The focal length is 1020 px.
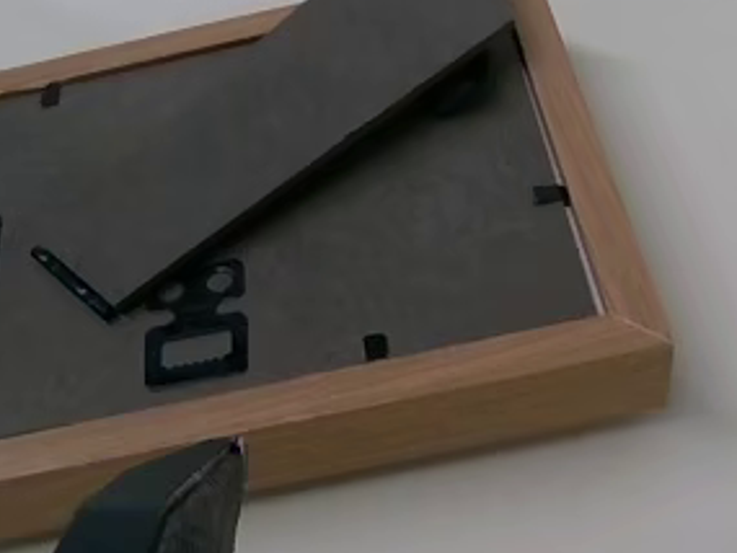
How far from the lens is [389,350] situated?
0.179 m

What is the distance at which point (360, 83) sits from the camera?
0.211m

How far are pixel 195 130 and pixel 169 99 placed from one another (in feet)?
0.074

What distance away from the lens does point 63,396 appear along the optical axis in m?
0.186

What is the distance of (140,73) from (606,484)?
0.142 meters

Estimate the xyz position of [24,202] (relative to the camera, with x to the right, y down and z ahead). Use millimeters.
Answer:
(-73, -15, 221)

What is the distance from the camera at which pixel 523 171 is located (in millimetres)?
200

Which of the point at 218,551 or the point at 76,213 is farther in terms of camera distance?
the point at 76,213

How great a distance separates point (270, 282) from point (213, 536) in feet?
0.349

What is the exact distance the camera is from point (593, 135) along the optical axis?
201 millimetres

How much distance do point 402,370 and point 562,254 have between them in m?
0.037

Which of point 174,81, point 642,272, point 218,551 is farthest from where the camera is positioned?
point 174,81

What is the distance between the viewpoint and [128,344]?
0.626ft

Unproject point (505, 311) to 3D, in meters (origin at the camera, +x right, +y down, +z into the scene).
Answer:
(0.024, 0.006, 0.180)

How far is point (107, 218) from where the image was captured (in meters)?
0.208

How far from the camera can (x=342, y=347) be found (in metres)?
0.181

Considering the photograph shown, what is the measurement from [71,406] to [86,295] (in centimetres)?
2.3

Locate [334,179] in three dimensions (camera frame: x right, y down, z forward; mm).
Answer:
(-6, -19, 208)

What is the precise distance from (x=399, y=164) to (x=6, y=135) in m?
0.093

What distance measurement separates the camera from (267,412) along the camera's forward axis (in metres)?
0.175

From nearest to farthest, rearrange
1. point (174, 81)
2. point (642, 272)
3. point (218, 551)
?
point (218, 551) < point (642, 272) < point (174, 81)

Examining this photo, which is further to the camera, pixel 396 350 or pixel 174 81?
pixel 174 81

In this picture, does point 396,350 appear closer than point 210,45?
Yes
